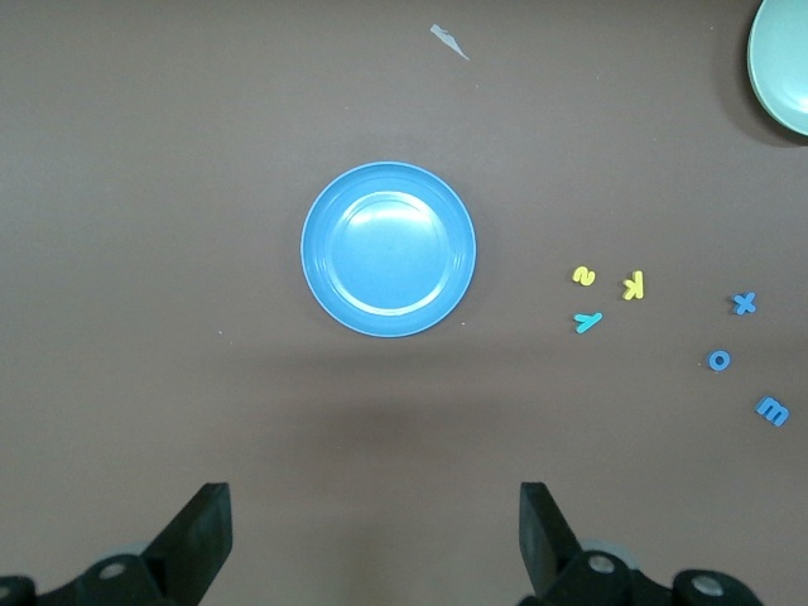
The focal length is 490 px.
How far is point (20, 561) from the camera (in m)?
0.626
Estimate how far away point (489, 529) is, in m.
0.622
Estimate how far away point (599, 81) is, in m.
0.552
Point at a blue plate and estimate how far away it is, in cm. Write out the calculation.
Location: (388, 246)
Edge pixels: (301, 249), (475, 249)
Span in pixels = 475 - 301 = 174 px
Real span ≈ 19.7 cm
Depth = focal length · real span / span in pixels = 490 · 19.7 / 174 = 55.5 cm
